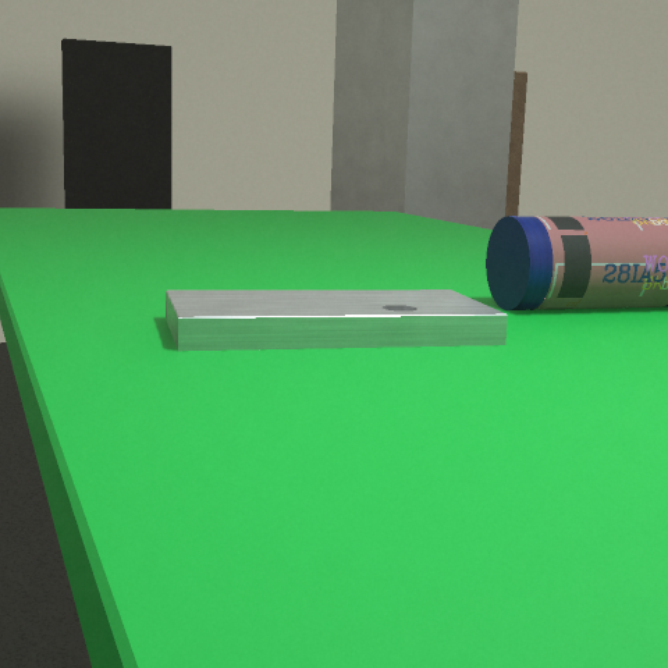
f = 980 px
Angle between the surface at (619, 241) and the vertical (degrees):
34
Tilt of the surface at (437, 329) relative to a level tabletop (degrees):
90
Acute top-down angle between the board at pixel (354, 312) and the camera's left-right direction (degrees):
13
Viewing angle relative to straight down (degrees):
79
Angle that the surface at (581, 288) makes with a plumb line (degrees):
26
